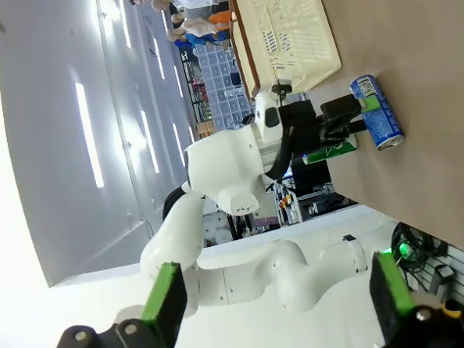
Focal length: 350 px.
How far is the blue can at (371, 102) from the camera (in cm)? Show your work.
True span ≈ 13.1 cm
Endpoints: (358, 77), (393, 146)
Apparent span = sqrt((393 - 358)^2 + (146 - 77)^2) = 77 px
Distance = focal length * true span / apparent span = 350 * 13.1 / 77 = 59.5 cm
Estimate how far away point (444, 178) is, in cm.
44.2
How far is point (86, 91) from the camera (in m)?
3.500
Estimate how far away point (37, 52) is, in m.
2.623
